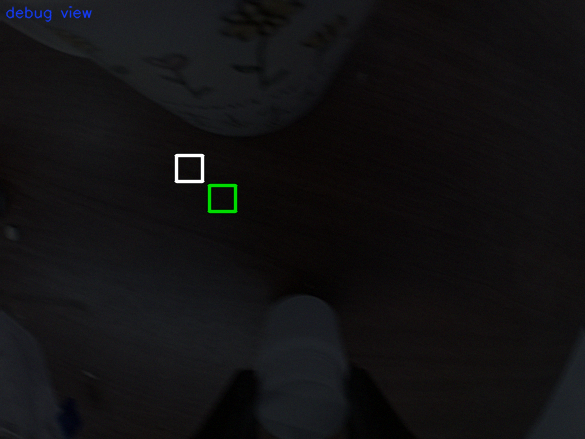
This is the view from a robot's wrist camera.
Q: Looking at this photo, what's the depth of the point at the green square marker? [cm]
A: Looks like 14.3 centimetres.
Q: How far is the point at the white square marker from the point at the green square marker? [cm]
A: Estimated: 2.1 centimetres.
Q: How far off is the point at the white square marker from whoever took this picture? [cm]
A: Roughly 14.0 centimetres.
